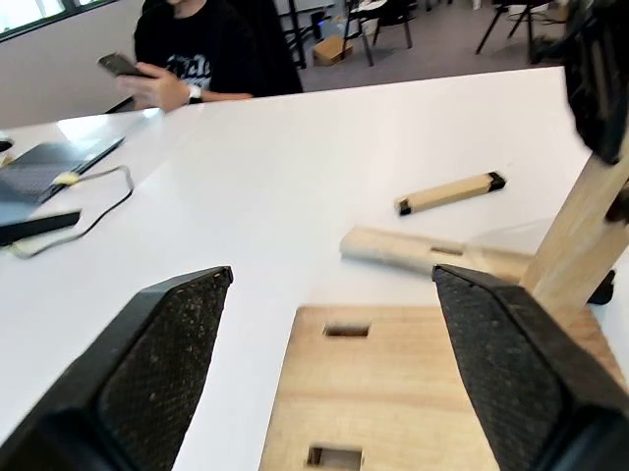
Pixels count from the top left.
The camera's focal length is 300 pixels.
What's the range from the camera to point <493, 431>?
Approximately 66 mm.
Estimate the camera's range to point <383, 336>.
Approximately 228 mm.
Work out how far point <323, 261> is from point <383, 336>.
Approximately 114 mm.
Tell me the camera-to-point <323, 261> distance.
Approximately 316 mm.
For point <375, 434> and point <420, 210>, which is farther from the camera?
Point <420, 210>.
